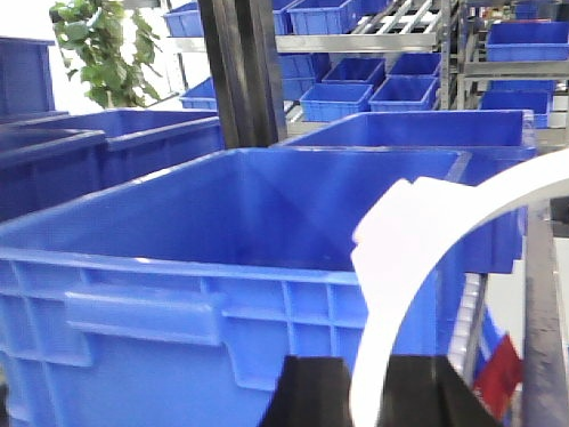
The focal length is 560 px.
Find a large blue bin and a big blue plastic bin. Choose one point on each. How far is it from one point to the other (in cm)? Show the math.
Large blue bin: at (497, 137), depth ≈ 111.7 cm
Big blue plastic bin: at (26, 90), depth ≈ 121.8 cm
Gap across the image ≈ 99.6 cm
Depth gap = 121.8 − 111.7 = 10.1 cm
Total distance = √(gap across the image² + depth gap²) = √(99.6² + 10.1²) = 100.1 cm
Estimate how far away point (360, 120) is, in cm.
113.8
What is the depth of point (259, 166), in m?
0.76
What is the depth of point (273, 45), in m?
1.01
